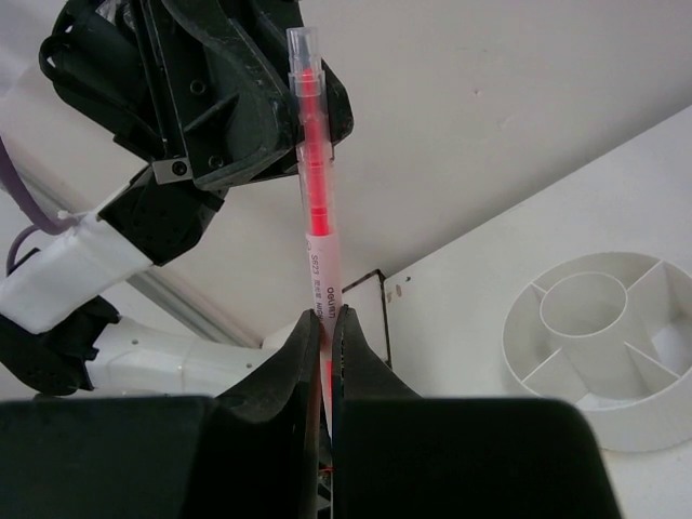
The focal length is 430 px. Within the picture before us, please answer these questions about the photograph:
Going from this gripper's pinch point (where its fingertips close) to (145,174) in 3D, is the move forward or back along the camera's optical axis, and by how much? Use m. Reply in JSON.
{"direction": "forward", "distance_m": 0.127}

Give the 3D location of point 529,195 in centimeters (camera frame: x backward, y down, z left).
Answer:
(-65.7, -10.4, -27.9)

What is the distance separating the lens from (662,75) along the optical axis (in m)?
0.557

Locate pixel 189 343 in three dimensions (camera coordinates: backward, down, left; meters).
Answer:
(-0.439, 0.083, 0.163)

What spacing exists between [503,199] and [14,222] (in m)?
0.739

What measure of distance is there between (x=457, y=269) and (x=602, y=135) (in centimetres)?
28.0

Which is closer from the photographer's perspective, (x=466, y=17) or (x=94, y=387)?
(x=94, y=387)

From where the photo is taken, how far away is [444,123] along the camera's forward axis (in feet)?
1.943

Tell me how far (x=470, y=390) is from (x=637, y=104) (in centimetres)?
45.5

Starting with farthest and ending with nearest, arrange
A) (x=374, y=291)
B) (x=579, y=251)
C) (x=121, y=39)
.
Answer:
(x=374, y=291) > (x=579, y=251) > (x=121, y=39)

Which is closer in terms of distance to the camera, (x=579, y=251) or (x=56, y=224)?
(x=56, y=224)

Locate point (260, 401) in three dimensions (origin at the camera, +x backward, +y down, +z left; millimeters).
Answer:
(-71, 23, 15)

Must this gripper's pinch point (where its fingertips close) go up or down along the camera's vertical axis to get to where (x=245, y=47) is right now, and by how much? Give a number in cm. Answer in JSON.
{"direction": "up", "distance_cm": 8.4}

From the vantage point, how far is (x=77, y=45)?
0.743ft

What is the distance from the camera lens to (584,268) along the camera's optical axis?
377 mm

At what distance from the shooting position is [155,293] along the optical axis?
0.700 m

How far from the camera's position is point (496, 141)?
1.990 ft

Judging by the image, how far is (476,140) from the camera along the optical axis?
1.989 ft

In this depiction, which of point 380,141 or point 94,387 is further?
point 380,141

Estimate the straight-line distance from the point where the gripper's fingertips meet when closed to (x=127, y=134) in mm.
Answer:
196

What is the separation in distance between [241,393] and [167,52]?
0.147 meters

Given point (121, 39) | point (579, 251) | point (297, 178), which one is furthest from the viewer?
point (297, 178)

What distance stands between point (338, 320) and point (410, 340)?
477 millimetres

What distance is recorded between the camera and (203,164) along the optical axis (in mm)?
170

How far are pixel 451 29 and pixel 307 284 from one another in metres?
0.448

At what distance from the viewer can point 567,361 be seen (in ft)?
1.099

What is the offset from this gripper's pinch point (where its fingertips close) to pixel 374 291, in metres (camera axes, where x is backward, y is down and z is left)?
(-0.564, 0.029, -0.049)
